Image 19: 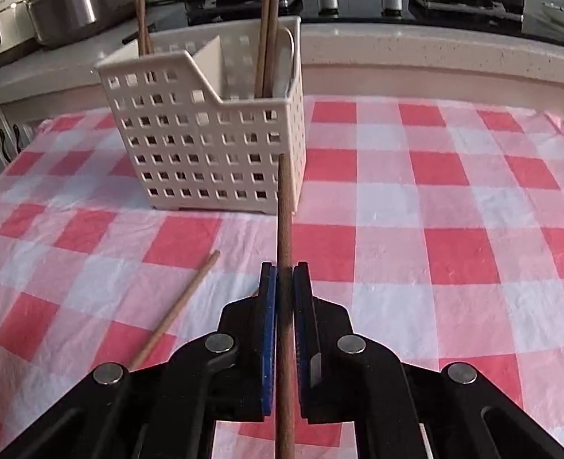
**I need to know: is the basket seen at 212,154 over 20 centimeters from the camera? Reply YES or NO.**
YES

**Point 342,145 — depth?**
37.4 centimeters

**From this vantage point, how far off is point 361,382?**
7.3 centimeters

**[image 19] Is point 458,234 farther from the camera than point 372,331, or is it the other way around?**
point 458,234

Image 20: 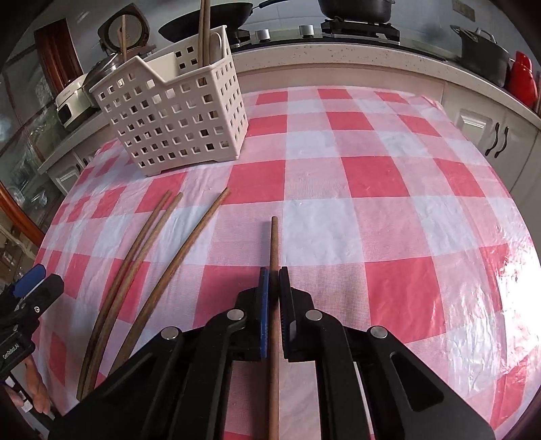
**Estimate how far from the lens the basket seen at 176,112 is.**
16.8 centimeters

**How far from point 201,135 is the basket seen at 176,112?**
3.7 centimeters

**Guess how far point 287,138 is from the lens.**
23.1 centimeters

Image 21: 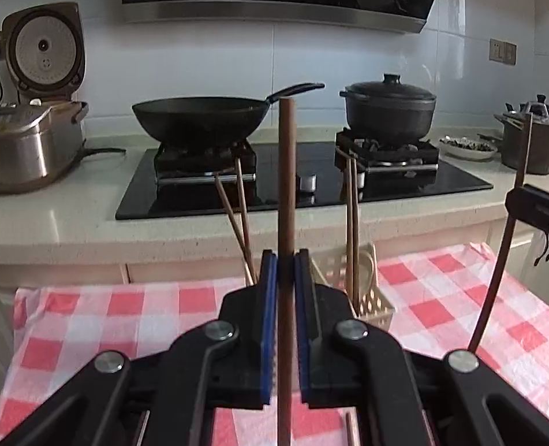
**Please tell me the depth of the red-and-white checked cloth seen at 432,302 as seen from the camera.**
51.9 centimeters

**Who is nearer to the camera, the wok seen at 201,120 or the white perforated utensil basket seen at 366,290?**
the white perforated utensil basket

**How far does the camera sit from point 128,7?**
74.6 centimeters

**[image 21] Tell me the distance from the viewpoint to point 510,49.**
113.2 centimeters

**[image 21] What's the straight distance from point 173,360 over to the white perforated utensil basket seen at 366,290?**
35.5 centimeters

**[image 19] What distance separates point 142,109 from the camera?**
24.3 centimeters

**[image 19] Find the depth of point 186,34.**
26.8 centimeters

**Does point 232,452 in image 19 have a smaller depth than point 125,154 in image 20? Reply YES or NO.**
YES

